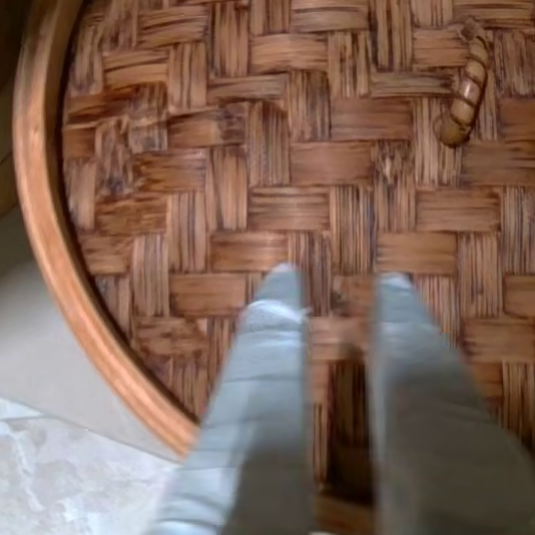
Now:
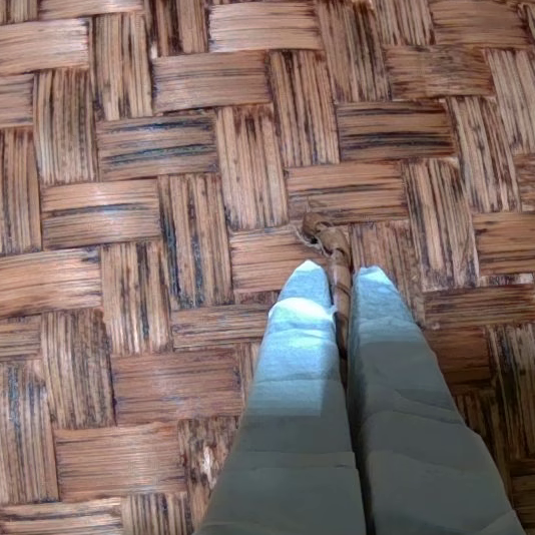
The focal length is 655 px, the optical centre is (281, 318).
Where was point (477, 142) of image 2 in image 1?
out of view
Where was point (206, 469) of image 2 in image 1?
[386, 172]
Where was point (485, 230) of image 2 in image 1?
out of view
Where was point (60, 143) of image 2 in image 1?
out of view
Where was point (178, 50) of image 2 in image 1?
out of view
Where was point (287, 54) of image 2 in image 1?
out of view
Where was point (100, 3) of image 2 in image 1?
out of view
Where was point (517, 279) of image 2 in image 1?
out of view
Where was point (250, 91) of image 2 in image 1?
out of view
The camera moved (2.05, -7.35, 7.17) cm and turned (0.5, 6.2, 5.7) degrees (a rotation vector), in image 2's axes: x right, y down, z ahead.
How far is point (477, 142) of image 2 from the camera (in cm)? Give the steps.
Same point in image 1: out of view, so can't triangulate
Estimated depth ≈ 14.3 cm
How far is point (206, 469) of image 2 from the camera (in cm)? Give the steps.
Same point in image 1: (386, 172)
Lens distortion: small
Corrected for the turn = (386, 172) rotated by (-0.5, -6.2, -5.7) degrees = (300, 173)
Disparity in y = 173 - 469 = -296 px
Pixels from centre = 173 - 318 = -145 px
Depth = (focal length * move down - pixels from centre * move ahead) / disparity = (655 * (-7.35) - (-145) * 7.17) / (-296) = (-4814.25 - (-1039.65)) / (-296) = -3774.6 / (-296) = 12.8 cm
